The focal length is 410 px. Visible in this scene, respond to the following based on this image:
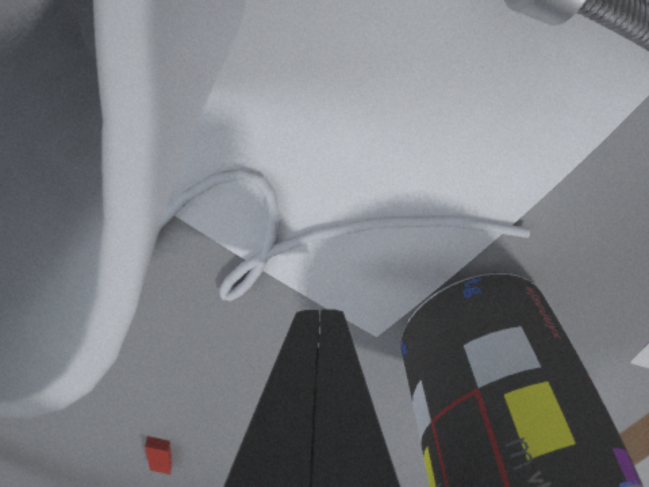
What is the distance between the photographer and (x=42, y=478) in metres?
0.325

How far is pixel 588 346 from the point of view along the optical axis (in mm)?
211

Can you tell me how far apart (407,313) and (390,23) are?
124 millimetres

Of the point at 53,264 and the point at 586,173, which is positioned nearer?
the point at 53,264

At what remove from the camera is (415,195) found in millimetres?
148

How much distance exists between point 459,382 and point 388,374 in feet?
0.267

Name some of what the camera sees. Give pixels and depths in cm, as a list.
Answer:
- cup (45, 183): 7.3 cm
- block (158, 455): 24.9 cm
- can (506, 392): 11.9 cm
- bolt (634, 27): 9.0 cm

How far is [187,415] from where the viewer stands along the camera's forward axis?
0.232 metres

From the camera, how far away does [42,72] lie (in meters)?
0.089

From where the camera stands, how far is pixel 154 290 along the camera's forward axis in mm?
173

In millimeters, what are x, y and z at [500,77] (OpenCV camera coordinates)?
(58, -56, 122)

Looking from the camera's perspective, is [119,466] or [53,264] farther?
[119,466]

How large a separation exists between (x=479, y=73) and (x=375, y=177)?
0.051 m

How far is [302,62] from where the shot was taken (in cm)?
12.0

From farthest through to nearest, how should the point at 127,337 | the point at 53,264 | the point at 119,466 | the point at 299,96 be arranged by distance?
1. the point at 119,466
2. the point at 127,337
3. the point at 299,96
4. the point at 53,264

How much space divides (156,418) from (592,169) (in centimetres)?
27.7

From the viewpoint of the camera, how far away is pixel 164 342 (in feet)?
0.634

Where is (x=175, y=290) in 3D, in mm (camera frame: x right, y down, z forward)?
(-66, 20, 174)
